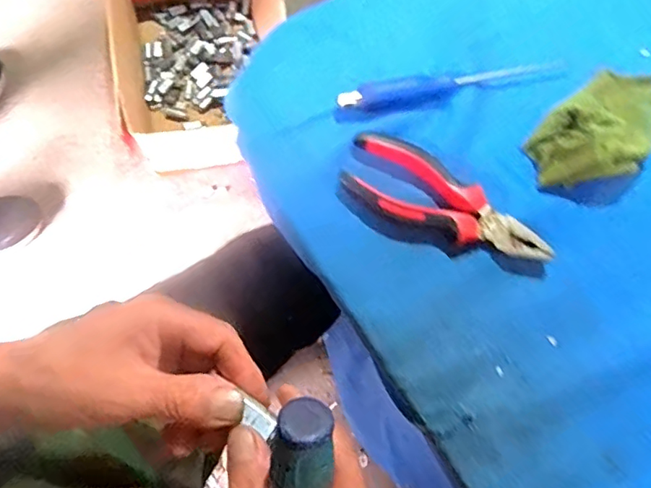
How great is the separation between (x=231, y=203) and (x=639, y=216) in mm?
759

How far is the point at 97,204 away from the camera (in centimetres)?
102.3

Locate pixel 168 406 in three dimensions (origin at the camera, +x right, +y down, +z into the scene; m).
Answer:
(-0.080, 0.083, 0.273)

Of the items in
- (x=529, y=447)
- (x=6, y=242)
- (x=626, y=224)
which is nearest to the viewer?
(x=529, y=447)

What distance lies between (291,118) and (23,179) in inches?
30.83

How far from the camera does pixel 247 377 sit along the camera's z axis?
0.311m

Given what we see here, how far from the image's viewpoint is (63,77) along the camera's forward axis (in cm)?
105.2

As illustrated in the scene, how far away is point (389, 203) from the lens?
385mm

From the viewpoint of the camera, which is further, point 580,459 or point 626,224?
point 626,224

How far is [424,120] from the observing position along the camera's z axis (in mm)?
417

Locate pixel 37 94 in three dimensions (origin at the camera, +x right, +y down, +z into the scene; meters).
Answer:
(-0.563, -0.292, 1.034)

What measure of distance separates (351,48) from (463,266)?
191mm

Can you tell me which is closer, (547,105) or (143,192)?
(547,105)

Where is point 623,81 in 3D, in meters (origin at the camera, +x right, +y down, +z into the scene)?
(0.241, -0.132, 0.446)

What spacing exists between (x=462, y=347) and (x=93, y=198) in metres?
0.856

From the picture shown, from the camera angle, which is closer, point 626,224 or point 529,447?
point 529,447

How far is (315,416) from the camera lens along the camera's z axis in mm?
236

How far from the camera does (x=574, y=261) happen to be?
40.9cm

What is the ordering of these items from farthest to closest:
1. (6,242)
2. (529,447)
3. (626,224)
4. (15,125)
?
(15,125)
(6,242)
(626,224)
(529,447)

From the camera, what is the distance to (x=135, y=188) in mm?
1036

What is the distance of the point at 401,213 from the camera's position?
1.262 ft

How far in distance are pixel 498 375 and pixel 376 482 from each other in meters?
0.667

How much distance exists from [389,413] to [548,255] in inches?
14.78
